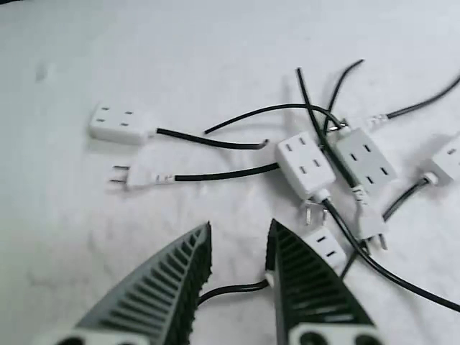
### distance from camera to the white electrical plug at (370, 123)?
Along the camera's viewing axis, the white electrical plug at (370, 123) is 0.281 m out.

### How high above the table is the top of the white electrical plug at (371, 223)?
The top of the white electrical plug at (371, 223) is 0.022 m above the table.

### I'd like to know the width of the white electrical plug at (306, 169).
The span of the white electrical plug at (306, 169) from edge to edge is 0.034 m.

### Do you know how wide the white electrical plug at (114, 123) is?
From the image, the width of the white electrical plug at (114, 123) is estimated at 0.033 m.

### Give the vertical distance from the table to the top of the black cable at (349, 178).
The top of the black cable at (349, 178) is 0.025 m above the table.

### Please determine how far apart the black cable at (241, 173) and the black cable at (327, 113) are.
Measured in 3D, the distance from the black cable at (241, 173) to the black cable at (327, 113) is 0.089 m.

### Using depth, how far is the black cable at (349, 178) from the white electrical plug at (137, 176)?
The 3D distance between the black cable at (349, 178) and the white electrical plug at (137, 176) comes to 0.172 m.

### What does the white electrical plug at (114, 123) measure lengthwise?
The length of the white electrical plug at (114, 123) is about 0.050 m.

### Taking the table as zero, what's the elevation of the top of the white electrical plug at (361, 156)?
Measured up from the table, the highest point of the white electrical plug at (361, 156) is at 0.028 m.

